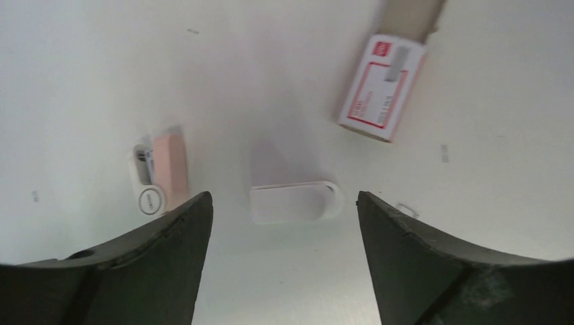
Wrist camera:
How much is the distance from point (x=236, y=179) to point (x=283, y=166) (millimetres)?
Approximately 42 mm.
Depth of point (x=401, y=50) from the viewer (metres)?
Looks like 0.196 m.
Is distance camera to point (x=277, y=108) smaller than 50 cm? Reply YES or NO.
YES
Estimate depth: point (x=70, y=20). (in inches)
Roughly 11.9 in.
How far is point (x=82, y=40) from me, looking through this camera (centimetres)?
Point (x=82, y=40) sits about 29.7 cm away.
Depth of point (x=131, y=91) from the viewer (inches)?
Roughly 10.8 in from the viewpoint.
